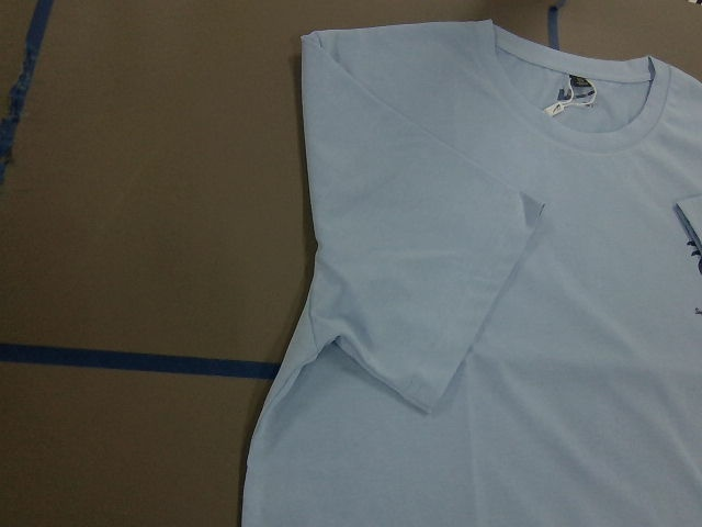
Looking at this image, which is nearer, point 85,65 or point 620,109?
point 85,65

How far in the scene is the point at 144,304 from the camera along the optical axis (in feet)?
0.989

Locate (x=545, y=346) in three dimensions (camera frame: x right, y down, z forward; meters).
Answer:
(0.133, 0.055, 0.351)

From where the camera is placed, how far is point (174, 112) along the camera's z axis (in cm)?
34.5

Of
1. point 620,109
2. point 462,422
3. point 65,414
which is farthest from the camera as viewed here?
point 620,109

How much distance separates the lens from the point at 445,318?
340 millimetres

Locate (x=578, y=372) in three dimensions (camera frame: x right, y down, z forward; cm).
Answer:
(15.6, 7.3, 35.0)

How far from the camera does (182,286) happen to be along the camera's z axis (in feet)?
1.017

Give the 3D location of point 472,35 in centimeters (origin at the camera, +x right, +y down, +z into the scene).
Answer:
(10.1, -19.4, 42.8)

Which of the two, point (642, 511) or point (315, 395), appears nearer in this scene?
point (315, 395)

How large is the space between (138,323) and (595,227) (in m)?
0.333

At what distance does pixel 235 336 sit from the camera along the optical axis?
30.8 centimetres

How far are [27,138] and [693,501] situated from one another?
0.493 metres

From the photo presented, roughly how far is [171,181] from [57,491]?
0.187m

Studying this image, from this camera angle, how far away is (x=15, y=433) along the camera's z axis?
266 millimetres

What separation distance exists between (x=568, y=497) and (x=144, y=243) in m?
0.309

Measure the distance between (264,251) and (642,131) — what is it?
344mm

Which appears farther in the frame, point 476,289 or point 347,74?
point 347,74

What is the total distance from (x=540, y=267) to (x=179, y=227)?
0.822 feet

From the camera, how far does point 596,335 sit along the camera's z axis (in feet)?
1.190

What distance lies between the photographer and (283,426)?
11.69 inches

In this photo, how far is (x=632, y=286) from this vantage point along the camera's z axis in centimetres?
38.5

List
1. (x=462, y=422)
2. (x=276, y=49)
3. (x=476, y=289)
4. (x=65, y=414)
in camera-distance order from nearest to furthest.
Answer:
1. (x=65, y=414)
2. (x=462, y=422)
3. (x=476, y=289)
4. (x=276, y=49)
